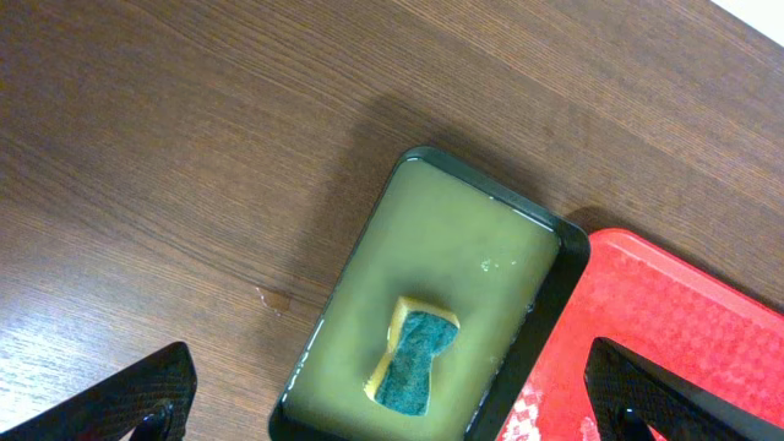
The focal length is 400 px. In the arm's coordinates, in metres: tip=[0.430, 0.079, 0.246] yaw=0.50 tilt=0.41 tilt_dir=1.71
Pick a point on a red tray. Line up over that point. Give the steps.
Red tray: at (646, 301)
Going straight down, the gripper lands at: (348, 238)
Error right in the image ~ 0.298 m
Error up in the image ~ -0.066 m
Image right, in the arm's axes = (cos(yaw), sin(yaw)) = (cos(0.50), sin(0.50)) = (0.878, 0.479)
Image up, in the arm's axes = (-sin(yaw), cos(yaw)) = (-0.479, 0.878)
Move = error right * image right + error up * image up = 0.298 * (0.878, 0.479) + (-0.066) * (-0.479, 0.878) = (0.293, 0.085) m
Goal = tip + move = (0.430, 0.079) + (0.293, 0.085) = (0.723, 0.164) m
Length of the move = sqrt(0.293**2 + 0.085**2) = 0.305 m
Lined up already (within 0.02 m)? 0.305 >= 0.02, so no
